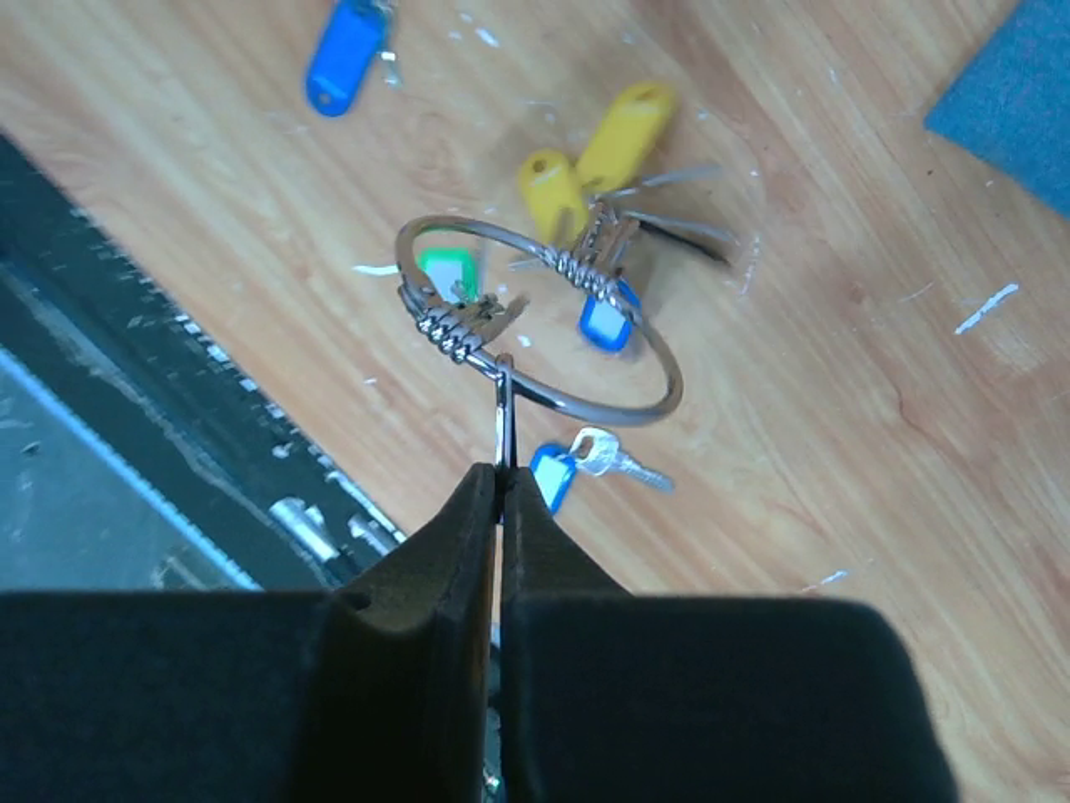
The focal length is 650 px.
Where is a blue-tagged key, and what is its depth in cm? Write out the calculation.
Location: (355, 37)
Endpoints: (319, 40), (370, 66)
Apparent size = sqrt((370 - 319)^2 + (66 - 40)^2) = 57 px
Actual size ≈ 2.3 cm
Depth = focal length * actual size / apparent size = 650 * 2.3 / 57 = 26.2 cm
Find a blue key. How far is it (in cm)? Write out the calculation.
Location: (552, 460)
Endpoints: (544, 446), (565, 493)
Apparent size = sqrt((565 - 544)^2 + (493 - 446)^2) = 51 px
Actual size ≈ 2.7 cm
Depth = focal length * actual size / apparent size = 650 * 2.7 / 51 = 34.4 cm
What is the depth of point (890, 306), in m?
0.26
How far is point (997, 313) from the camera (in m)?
0.25
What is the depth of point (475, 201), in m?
0.28
